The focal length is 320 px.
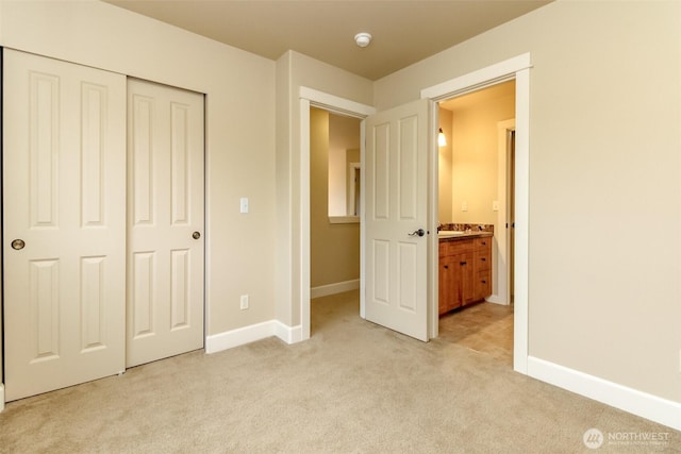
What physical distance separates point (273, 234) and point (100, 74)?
1631 mm

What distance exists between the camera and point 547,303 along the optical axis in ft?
6.86

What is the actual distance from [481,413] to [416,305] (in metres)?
1.08

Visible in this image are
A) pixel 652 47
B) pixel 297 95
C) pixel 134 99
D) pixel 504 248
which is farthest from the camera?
pixel 504 248

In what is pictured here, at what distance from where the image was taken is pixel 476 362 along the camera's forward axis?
2340 millimetres

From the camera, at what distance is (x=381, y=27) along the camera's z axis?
7.59ft

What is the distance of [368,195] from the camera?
125 inches

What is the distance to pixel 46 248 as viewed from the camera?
1934 millimetres

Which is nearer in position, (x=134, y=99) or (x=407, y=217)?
(x=134, y=99)

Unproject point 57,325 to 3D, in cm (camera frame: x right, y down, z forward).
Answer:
(-173, 61, 198)

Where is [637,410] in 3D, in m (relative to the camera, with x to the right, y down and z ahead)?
(1.59, 0.98, 1.73)

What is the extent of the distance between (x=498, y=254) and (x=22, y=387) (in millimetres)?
4296

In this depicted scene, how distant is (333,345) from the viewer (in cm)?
267

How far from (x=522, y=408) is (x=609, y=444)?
368 millimetres

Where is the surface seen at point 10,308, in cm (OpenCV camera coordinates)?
(-188, 47, 184)

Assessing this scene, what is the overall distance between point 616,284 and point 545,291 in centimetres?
37

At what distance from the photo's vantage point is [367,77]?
3166mm

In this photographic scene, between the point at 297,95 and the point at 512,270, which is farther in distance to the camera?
the point at 512,270

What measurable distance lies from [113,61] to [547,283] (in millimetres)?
3166

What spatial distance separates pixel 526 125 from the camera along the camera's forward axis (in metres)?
2.16

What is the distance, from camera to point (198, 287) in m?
2.56

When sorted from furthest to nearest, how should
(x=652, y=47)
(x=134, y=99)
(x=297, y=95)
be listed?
(x=297, y=95), (x=134, y=99), (x=652, y=47)
